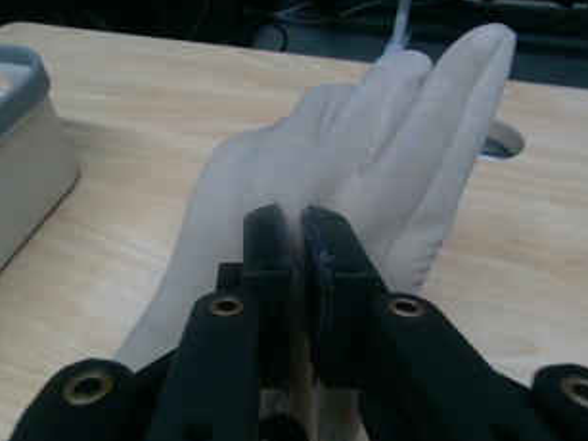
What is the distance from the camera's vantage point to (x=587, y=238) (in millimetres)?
266

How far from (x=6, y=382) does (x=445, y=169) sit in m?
0.23

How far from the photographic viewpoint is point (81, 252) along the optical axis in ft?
0.83

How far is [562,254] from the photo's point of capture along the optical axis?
259 mm

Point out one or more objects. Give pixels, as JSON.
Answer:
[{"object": "beige glove", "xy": [362, 139]}]

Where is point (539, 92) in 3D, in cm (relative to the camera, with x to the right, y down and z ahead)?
(20.1, -10.5, 36.6)

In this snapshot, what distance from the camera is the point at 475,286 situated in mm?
243

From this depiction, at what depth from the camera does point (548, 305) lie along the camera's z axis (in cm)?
23.6

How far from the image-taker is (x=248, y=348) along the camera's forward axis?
0.201 ft

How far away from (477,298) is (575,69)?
63.64 inches

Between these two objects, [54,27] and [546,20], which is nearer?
[54,27]

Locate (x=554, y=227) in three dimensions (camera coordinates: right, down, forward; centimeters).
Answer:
(15.8, 0.4, 27.2)

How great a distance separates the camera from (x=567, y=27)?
1535 millimetres

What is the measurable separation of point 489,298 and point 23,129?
0.28m

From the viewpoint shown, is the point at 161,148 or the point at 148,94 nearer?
the point at 161,148

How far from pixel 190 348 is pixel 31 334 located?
207mm

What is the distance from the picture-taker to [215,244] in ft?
0.46

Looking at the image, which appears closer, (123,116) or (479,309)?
(479,309)
